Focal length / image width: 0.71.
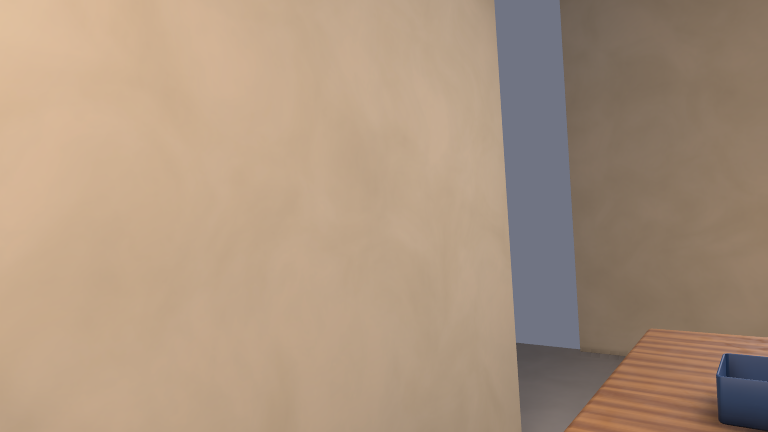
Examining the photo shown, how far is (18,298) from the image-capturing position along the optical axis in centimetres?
89.9

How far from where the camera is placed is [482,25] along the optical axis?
2.351m

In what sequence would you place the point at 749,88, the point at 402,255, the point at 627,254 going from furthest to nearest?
the point at 627,254
the point at 749,88
the point at 402,255

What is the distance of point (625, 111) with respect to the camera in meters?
3.631

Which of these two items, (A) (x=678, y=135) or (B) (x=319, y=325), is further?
(A) (x=678, y=135)

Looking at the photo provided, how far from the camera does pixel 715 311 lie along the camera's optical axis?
3.412m

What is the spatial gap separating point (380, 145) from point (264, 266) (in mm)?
594

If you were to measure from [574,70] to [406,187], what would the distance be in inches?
98.43

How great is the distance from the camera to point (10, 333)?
0.888 meters

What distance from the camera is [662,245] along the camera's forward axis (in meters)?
3.560

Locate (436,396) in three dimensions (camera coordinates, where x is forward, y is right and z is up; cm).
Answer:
(194.0, 18.5, -63.6)

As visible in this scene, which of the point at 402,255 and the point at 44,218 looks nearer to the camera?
the point at 44,218

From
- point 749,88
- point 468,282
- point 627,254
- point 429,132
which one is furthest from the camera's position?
point 627,254

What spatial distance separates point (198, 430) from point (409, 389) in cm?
80.8

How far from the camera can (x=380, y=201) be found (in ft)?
5.620

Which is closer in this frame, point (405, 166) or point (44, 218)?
point (44, 218)

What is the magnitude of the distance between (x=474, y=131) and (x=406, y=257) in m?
0.714

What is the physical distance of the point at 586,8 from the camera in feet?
12.230

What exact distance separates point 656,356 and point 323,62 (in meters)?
1.116

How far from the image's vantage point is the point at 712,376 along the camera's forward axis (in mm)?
1106

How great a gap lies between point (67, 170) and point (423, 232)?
1177 mm

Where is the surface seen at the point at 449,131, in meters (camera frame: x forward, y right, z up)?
(2.084, 0.248, 0.320)

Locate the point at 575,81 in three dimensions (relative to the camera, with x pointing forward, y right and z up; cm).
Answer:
(380.5, 132.3, 93.0)
